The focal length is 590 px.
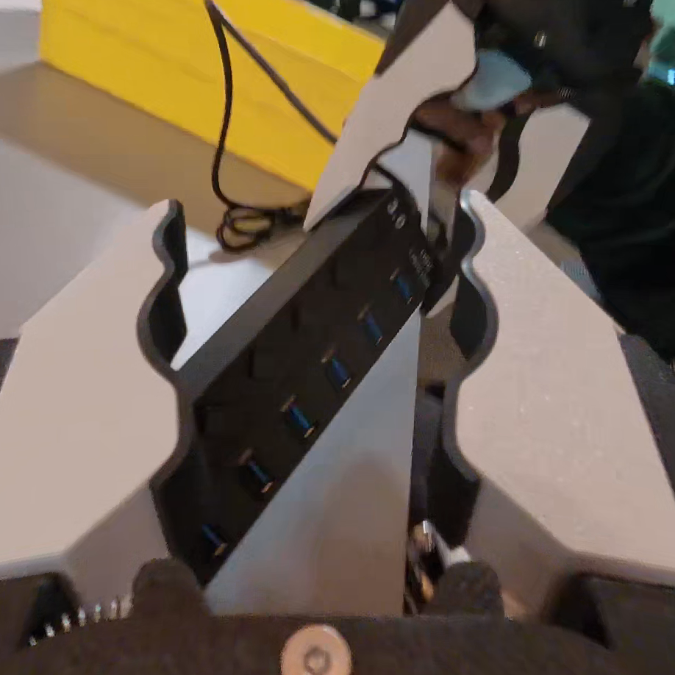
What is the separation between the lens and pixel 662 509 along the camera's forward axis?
0.233 ft

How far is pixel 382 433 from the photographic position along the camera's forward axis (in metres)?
0.30

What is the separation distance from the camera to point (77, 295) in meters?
0.10

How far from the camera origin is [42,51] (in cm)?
46.1

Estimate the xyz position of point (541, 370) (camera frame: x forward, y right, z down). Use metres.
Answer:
(0.087, 0.029, 0.004)

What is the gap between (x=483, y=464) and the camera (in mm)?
75

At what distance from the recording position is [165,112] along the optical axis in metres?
0.47

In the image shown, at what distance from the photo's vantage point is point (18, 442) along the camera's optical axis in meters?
0.08

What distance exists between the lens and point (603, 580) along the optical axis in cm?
6.6

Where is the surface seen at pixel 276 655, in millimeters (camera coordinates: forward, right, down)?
(55, -5, 26)

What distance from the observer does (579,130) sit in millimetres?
232
